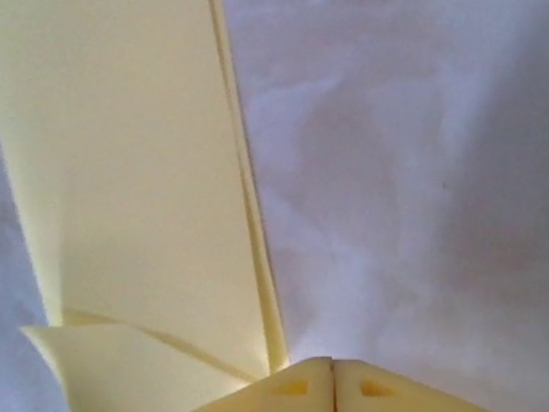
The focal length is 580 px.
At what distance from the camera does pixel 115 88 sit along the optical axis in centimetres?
12.9

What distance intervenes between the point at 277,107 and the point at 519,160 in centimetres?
4.2

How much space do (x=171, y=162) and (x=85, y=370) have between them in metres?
0.09

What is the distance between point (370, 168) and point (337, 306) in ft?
0.09

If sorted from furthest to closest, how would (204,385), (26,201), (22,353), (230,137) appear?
1. (22,353)
2. (26,201)
3. (204,385)
4. (230,137)

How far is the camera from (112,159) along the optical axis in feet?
0.45

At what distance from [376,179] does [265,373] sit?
5.3cm

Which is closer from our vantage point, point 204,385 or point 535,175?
point 535,175

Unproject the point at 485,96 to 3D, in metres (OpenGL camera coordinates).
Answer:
(0.027, 0.014, -0.070)

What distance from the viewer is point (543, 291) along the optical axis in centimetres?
7.2

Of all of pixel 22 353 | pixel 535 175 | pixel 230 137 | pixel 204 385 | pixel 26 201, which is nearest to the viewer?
pixel 535 175

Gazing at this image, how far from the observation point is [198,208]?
0.393 ft

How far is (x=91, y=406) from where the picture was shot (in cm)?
18.5

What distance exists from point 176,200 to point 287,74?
0.04 m

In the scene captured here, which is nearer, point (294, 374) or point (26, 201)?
point (294, 374)

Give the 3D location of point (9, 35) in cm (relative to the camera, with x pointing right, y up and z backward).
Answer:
(-7.1, 4.6, -15.8)

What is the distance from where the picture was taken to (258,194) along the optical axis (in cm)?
10.6

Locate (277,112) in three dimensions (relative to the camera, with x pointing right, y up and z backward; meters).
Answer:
(0.001, 0.016, -0.096)

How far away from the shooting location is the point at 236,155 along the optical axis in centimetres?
10.7

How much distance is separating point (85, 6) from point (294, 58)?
0.06m

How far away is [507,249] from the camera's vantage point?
74 millimetres

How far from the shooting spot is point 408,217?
0.08 metres

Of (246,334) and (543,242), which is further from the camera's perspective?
(246,334)
